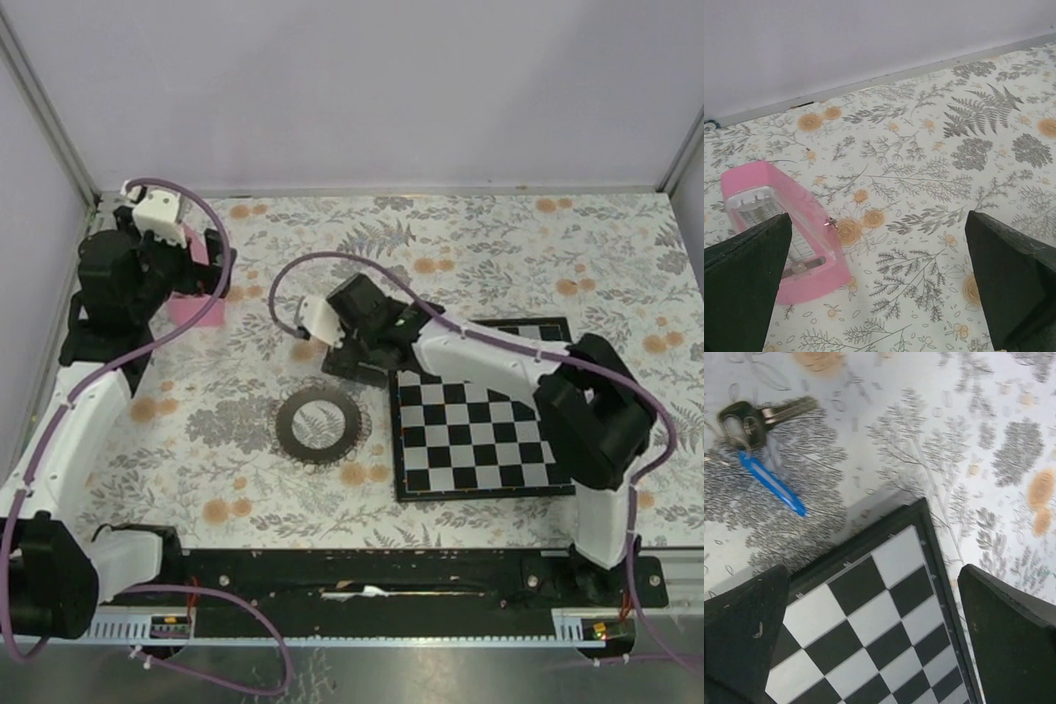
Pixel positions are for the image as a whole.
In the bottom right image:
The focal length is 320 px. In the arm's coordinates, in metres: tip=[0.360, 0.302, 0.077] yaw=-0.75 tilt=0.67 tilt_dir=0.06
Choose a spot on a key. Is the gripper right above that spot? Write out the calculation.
Key: at (774, 412)
Spot straight below the gripper: (821, 521)
Error right in the picture ≈ -0.022 m
Error up in the picture ≈ 0.068 m
Picture right, in the arm's axes = (cos(yaw), sin(yaw)) = (cos(-0.75), sin(-0.75)) = (0.732, -0.682)
Picture up, in the arm's axes = (-sin(yaw), cos(yaw)) = (0.682, 0.732)
Move = error right × picture right + error up × picture up = -0.022 × (0.732, -0.682) + 0.068 × (0.682, 0.732) = (0.030, 0.065) m
Goal = tip + move = (0.360, 0.302) + (0.030, 0.065) = (0.390, 0.367) m
Length of the move = √(0.030² + 0.065²) = 0.072 m
Lined up (within 0.02 m)? 0.072 ≥ 0.02, so no
